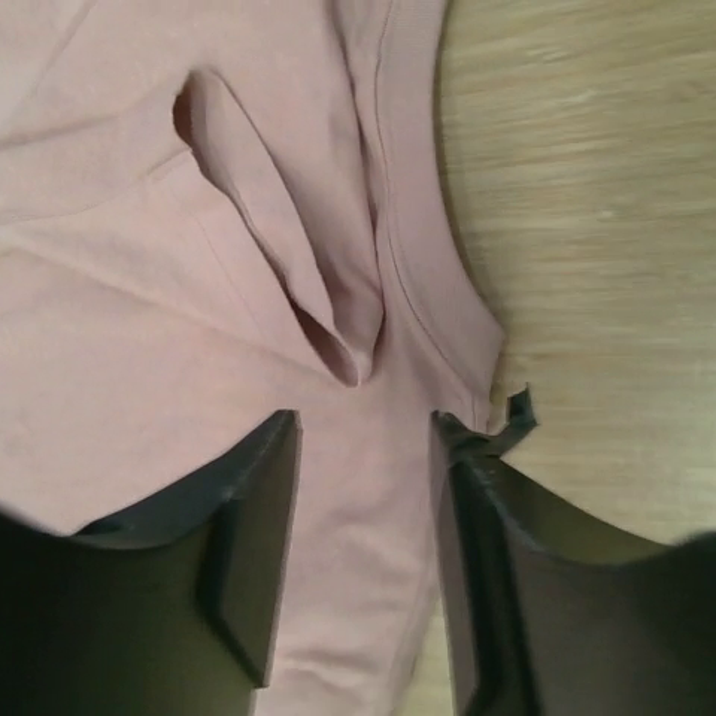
Q: Based on this wrist cam shot, is the pink cloth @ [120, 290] left of where the TCP is now?
[a] Yes [b] No
A: [a]
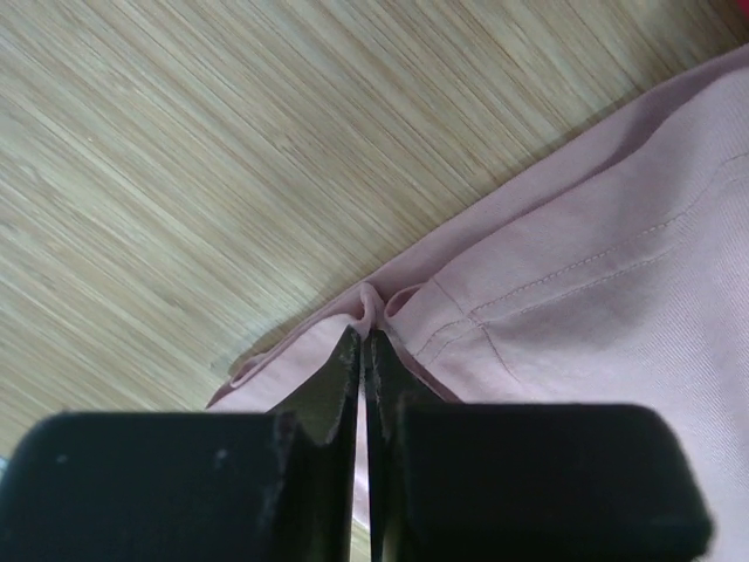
Q: Based on this wrist cam shot, is the pink cloth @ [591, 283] left of where the TCP is now?
[a] No [b] Yes
A: [a]
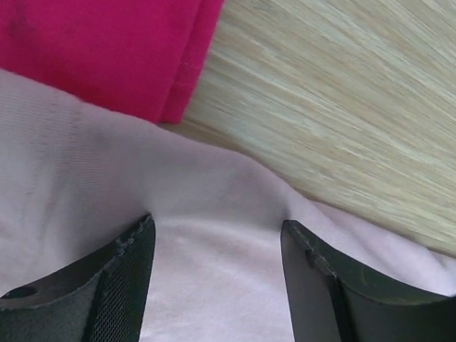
Q: Based on this wrist cam shot, is the pink cloth @ [113, 31] left of where the TCP is now?
[a] No [b] Yes
A: [b]
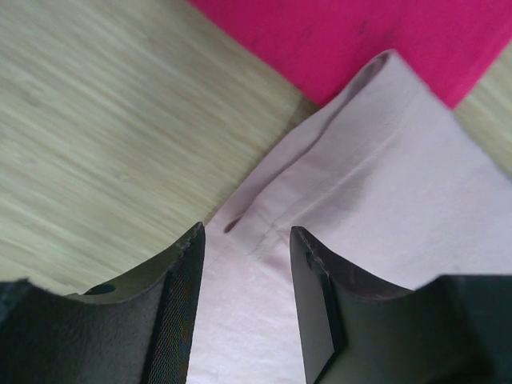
Q: Based on this wrist cam shot, is the pink cloth @ [381, 174] left of where the TCP is now?
[a] No [b] Yes
A: [a]
